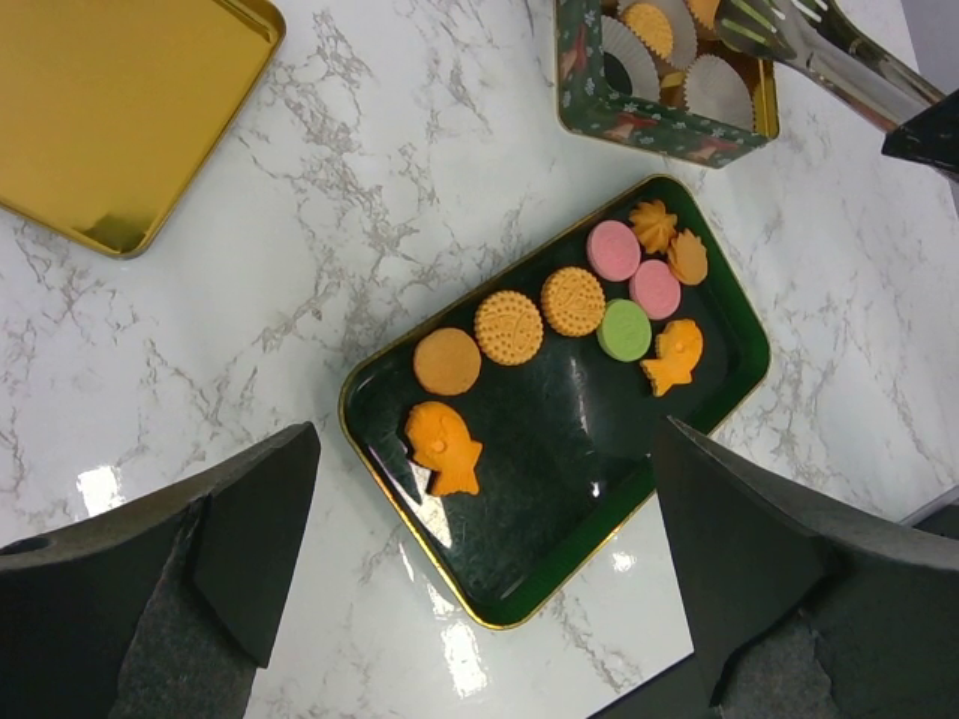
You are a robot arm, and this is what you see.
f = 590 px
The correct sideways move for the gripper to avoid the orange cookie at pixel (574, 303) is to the left.
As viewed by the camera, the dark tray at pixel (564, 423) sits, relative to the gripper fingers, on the right.
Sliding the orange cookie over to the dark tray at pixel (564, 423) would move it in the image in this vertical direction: down.
